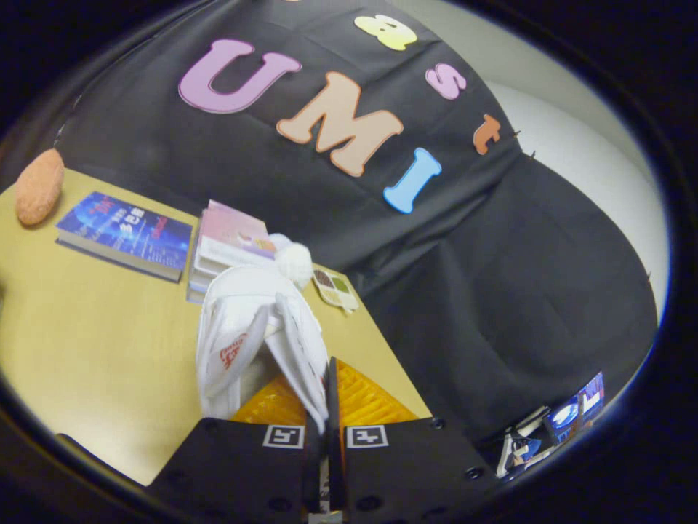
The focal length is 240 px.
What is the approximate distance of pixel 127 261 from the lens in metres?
0.27

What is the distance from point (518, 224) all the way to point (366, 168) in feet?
2.71

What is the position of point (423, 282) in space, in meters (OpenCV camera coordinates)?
(0.369, 0.110, 1.134)

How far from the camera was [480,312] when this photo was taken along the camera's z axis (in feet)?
3.13

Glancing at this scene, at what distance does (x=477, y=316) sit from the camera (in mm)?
958

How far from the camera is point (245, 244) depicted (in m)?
0.43

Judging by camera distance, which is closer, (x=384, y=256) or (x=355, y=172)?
(x=355, y=172)

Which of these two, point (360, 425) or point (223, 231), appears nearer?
point (360, 425)

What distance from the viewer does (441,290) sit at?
3.528 feet

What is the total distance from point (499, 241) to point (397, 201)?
1.883 feet

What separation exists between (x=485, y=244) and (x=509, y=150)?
689 millimetres

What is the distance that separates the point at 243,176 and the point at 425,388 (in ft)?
4.14

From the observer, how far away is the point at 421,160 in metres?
0.84

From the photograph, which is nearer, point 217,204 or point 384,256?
point 217,204

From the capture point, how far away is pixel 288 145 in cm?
62.3

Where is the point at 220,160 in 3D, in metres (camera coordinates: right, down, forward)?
(-0.363, -0.346, 0.563)

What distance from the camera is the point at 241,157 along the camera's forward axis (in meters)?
0.59
